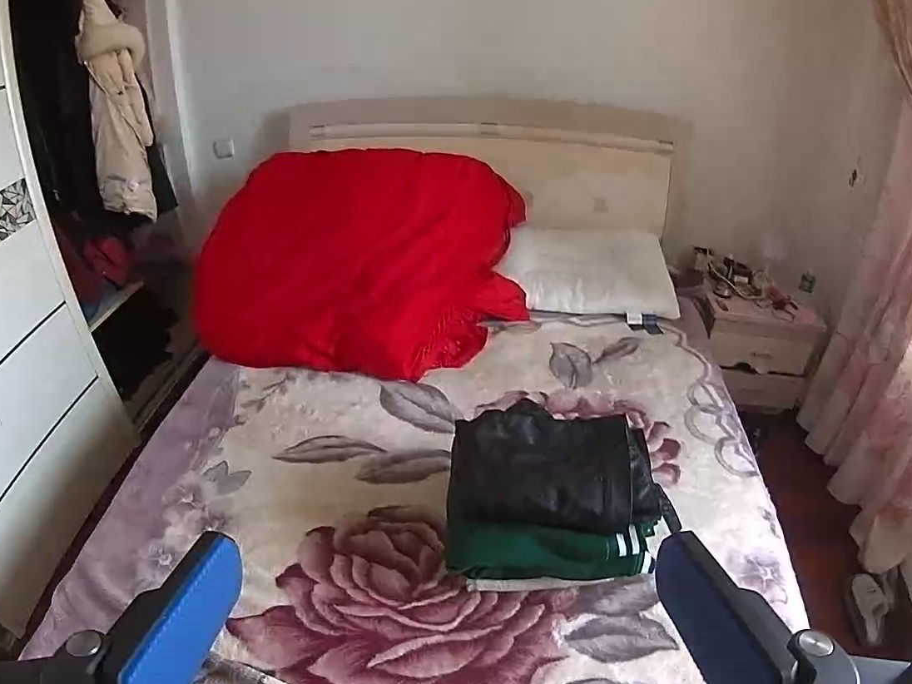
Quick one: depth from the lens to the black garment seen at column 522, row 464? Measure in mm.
724 mm.
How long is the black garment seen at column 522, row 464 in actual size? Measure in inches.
11.8 in.
